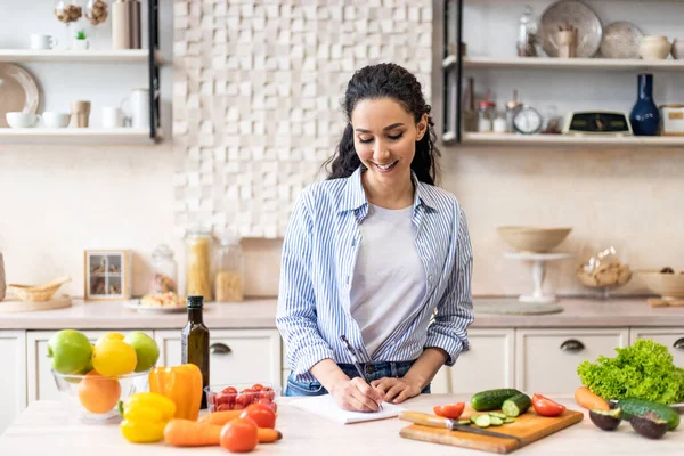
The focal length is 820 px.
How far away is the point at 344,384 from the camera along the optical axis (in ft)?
5.86

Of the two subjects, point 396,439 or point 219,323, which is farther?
point 219,323

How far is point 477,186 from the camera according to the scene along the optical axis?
386 centimetres

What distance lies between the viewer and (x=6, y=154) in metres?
3.71

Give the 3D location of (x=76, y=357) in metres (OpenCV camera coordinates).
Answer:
(-0.51, 0.25, 1.57)

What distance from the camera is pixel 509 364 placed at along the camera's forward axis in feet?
10.7

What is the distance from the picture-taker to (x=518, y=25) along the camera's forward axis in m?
3.86

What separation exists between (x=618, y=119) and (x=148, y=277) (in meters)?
2.24

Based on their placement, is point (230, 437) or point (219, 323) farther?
point (219, 323)

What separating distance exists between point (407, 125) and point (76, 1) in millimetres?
2406

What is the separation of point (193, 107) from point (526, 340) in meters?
1.75

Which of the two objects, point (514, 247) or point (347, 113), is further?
point (514, 247)

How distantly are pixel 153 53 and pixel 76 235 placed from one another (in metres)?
0.93

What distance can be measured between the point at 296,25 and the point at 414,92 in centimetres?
186

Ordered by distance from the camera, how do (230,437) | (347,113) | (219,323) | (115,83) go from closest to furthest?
(230,437) < (347,113) < (219,323) < (115,83)

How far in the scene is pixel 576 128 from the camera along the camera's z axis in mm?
3627

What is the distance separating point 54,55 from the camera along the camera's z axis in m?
3.45

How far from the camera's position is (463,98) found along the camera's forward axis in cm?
374

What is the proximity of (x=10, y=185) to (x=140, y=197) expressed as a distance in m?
0.58

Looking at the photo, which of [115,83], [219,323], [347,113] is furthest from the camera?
[115,83]

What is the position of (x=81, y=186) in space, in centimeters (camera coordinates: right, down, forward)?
(-119, -19, 375)

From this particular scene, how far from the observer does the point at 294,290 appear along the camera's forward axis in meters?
1.98

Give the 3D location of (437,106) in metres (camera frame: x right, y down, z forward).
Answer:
(0.44, -0.57, 3.81)
